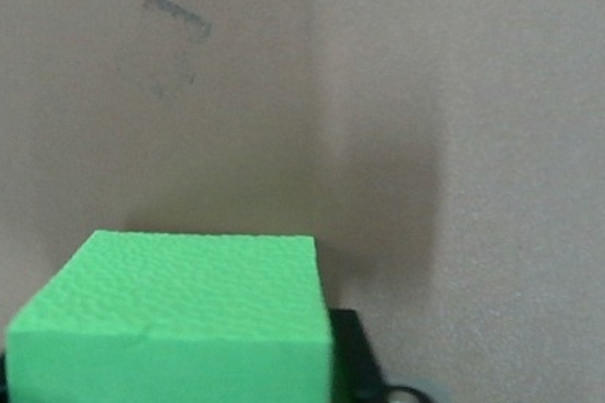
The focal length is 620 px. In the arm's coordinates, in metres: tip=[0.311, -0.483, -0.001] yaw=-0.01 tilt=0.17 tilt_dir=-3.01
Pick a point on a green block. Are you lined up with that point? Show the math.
Green block: pixel (172, 365)
Going straight down, the gripper lands at: (194, 357)
Offset right in the picture ~ 0.009 m, after correcting for the viewing angle (in raw pixels, the point is left of the landing spot)
Offset up in the picture ~ 0.026 m
Picture right, in the arm's axes = (cos(yaw), sin(yaw)) = (cos(-0.01), sin(-0.01)) = (1.000, -0.010)
Picture up, in the arm's axes = (-sin(yaw), cos(yaw)) = (0.010, 1.000)
Move = offset right * picture right + offset up * picture up = 0.009 * (1.000, -0.010) + 0.026 * (0.010, 1.000) = (0.009, 0.026) m
Goal = tip + move = (0.311, -0.483) + (0.009, 0.026) = (0.320, -0.457) m
Distance to move = sqrt(0.009**2 + 0.026**2) = 0.028 m
Lined up (within 0.02 m)? 0.028 >= 0.02, so no
